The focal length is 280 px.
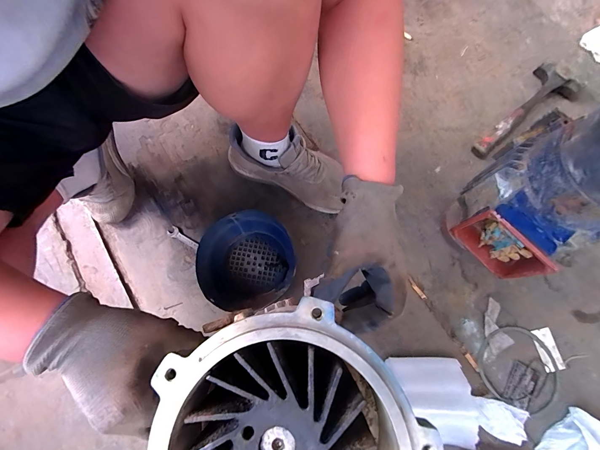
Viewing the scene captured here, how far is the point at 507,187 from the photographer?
41.4cm

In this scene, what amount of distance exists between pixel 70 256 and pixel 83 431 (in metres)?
0.36

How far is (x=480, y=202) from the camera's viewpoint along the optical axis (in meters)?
0.46

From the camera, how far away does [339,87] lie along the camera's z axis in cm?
32.4

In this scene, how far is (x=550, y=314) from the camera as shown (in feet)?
1.95

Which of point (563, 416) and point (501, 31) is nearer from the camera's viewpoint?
point (563, 416)

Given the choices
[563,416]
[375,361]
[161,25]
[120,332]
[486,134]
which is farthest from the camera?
[486,134]

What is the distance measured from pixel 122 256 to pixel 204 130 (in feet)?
1.18

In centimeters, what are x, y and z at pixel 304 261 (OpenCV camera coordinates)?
(1.1, 8.0, 62.4)

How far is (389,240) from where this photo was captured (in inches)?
11.48

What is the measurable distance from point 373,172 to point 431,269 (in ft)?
1.35

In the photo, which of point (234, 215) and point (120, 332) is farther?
point (234, 215)

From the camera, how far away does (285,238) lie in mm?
599

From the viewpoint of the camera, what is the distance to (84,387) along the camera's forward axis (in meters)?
0.23

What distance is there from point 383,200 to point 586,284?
0.62 m

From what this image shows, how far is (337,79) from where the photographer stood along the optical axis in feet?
1.06

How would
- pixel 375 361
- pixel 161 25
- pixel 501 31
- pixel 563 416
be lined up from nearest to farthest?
1. pixel 375 361
2. pixel 161 25
3. pixel 563 416
4. pixel 501 31

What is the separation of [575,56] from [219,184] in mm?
987

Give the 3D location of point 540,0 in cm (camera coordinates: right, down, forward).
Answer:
(71.7, -66.8, 84.0)

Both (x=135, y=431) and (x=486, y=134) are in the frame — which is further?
(x=486, y=134)

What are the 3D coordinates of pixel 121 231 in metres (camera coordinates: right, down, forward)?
(-0.421, 0.016, 0.664)

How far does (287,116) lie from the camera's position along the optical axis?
0.44 m

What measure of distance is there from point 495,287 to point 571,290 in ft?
0.53
